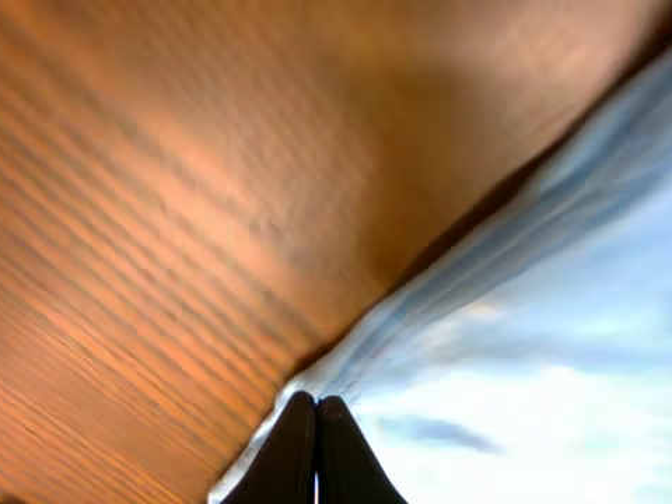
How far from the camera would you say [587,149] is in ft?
0.298

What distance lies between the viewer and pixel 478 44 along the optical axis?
0.083 meters

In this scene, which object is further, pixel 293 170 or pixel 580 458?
pixel 580 458

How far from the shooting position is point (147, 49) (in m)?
0.089

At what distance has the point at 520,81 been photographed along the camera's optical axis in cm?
8.6

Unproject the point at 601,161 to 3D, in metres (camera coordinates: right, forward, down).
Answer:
(0.053, 0.092, -0.018)

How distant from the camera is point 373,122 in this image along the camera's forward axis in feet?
0.304

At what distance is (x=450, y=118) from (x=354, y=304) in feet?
0.170

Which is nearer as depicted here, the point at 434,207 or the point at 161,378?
the point at 434,207

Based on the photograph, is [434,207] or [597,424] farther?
[597,424]

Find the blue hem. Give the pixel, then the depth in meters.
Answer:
(569,322), 0.113 meters

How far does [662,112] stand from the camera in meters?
0.086

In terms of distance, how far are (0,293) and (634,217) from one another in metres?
0.168

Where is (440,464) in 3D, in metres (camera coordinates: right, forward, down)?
(0.034, 0.148, 0.069)

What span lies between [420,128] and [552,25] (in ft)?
0.092

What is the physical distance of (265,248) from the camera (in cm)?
11.2

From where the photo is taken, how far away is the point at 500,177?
9.6 cm

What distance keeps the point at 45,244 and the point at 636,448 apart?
0.583ft
